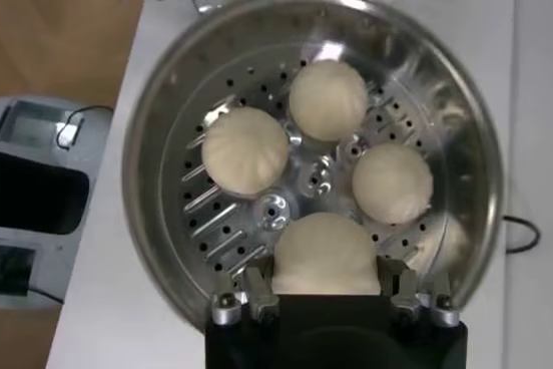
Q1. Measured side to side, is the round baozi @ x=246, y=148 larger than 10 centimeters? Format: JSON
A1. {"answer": false}

